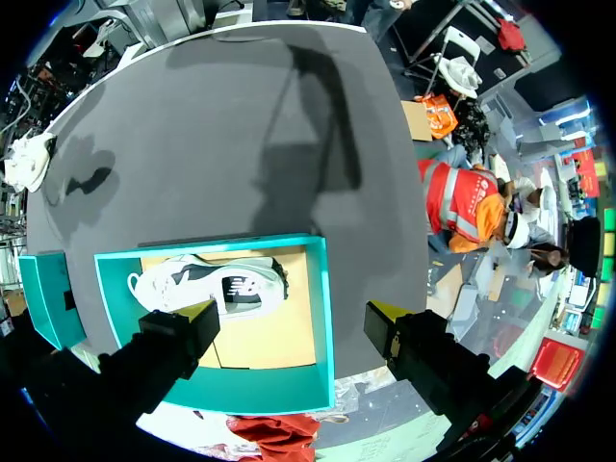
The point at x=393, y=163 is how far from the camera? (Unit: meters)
Somewhere near 0.398 m.

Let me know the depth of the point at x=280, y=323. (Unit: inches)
Maybe 14.5 in.

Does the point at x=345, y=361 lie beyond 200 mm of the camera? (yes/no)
yes

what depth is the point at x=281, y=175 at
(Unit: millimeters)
372 mm.

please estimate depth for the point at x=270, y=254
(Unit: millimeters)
367 mm from the camera.

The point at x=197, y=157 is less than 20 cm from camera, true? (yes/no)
no

